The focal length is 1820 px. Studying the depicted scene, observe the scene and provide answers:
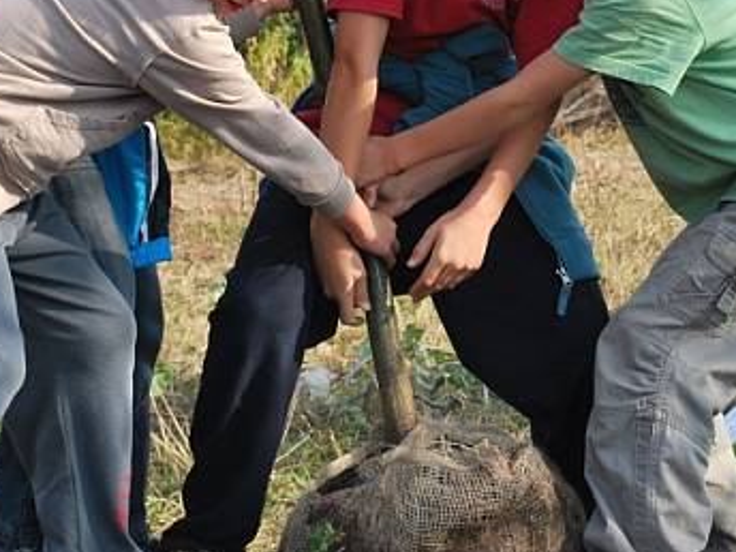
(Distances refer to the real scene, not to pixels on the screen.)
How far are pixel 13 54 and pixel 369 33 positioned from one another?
68cm

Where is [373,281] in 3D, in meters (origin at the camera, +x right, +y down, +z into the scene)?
(0.01, 0.01, 3.57)

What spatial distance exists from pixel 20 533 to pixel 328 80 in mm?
1115

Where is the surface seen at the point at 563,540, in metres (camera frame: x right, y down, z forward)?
(0.38, 0.51, 3.55)

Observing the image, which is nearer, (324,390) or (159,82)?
(159,82)

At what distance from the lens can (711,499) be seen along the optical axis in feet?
12.1

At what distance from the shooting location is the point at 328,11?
142 inches

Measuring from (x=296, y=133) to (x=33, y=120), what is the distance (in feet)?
1.52

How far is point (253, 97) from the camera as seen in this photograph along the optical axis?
3.24 m

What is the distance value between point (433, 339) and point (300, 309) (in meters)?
2.98

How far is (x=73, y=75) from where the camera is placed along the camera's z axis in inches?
126

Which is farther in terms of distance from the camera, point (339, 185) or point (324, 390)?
point (324, 390)

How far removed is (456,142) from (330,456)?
190 centimetres

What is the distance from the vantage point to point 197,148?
37.2ft

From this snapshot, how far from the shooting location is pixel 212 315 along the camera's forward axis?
3.61 m

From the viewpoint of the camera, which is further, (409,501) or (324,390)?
(324,390)

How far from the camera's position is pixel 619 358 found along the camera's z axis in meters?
3.48

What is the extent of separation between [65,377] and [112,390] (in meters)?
0.09

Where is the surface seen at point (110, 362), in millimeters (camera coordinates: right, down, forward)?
(-479, 160, 3411)

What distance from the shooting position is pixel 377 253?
3.50 m

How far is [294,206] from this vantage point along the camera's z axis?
11.8 feet
